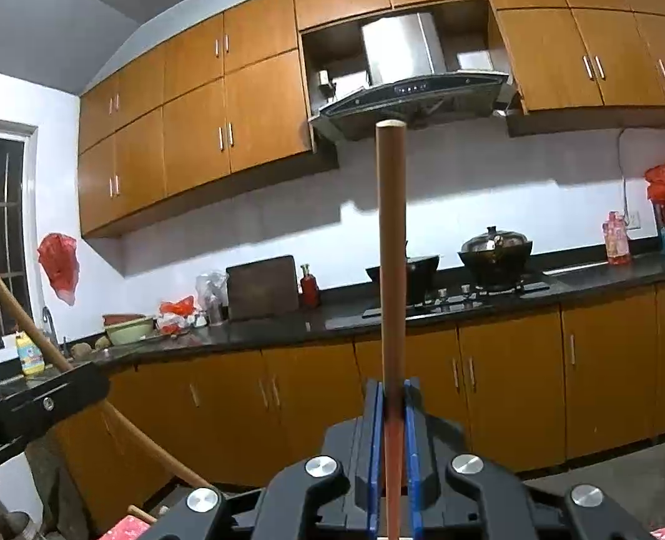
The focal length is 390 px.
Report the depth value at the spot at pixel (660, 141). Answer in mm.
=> 1436 millimetres
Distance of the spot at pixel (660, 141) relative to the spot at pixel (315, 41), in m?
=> 1.903 metres
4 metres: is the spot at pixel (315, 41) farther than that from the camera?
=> No
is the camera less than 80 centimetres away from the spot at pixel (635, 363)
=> No
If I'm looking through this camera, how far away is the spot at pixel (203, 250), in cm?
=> 223.1 centimetres
